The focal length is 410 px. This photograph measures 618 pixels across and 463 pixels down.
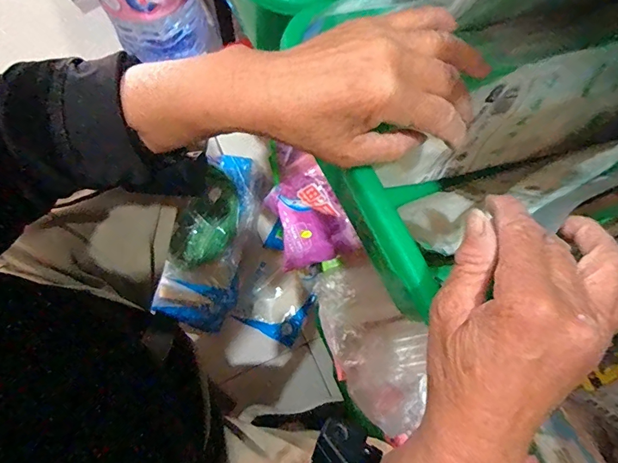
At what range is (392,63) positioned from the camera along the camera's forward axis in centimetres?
22.3

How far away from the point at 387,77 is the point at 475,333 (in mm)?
141

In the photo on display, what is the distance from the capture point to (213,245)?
0.824m

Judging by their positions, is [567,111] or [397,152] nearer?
[397,152]

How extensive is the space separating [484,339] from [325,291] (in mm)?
306

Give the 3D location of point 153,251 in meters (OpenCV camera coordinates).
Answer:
(-0.208, 0.027, 0.528)

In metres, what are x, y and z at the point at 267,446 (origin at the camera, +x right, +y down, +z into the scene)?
(-0.048, 0.240, 0.450)

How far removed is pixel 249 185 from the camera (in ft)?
2.910

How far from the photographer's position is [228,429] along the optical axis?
18.51 inches

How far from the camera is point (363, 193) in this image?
292 millimetres

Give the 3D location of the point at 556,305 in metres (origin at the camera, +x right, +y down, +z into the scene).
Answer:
(0.112, 0.034, 0.193)

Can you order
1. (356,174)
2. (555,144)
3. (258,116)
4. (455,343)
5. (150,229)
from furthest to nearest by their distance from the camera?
1. (150,229)
2. (555,144)
3. (356,174)
4. (258,116)
5. (455,343)

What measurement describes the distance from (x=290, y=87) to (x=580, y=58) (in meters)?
0.238

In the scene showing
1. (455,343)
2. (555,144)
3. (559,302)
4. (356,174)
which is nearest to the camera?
(559,302)

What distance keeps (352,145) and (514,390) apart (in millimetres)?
156

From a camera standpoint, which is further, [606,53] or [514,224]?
[606,53]

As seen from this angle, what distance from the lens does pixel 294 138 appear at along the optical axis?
0.251m

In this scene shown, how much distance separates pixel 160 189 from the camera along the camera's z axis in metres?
0.503

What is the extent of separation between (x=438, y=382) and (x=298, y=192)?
398 millimetres

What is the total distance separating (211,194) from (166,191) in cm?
31.9

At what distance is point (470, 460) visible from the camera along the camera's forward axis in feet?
0.692

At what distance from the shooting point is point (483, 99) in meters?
0.315

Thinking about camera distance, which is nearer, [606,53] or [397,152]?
[397,152]
